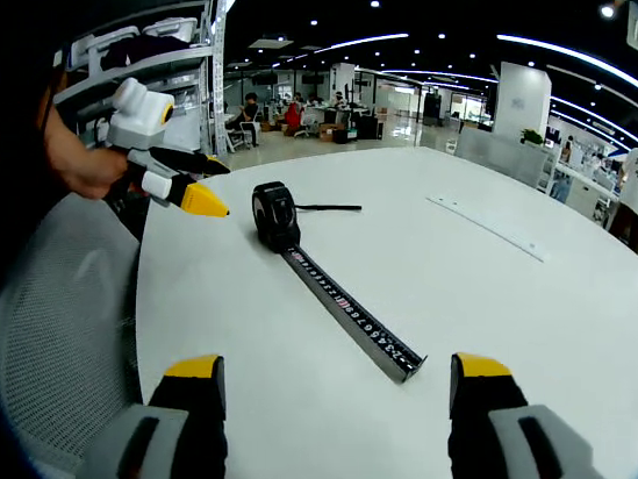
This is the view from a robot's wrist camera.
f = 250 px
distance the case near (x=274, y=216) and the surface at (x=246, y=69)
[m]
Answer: 6.357 m
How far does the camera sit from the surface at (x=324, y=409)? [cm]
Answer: 16.2 cm
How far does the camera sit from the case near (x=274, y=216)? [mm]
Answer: 322 mm
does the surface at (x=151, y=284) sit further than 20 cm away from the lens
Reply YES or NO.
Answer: YES
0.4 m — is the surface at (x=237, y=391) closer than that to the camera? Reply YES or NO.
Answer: YES
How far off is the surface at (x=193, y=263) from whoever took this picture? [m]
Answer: 0.322 m
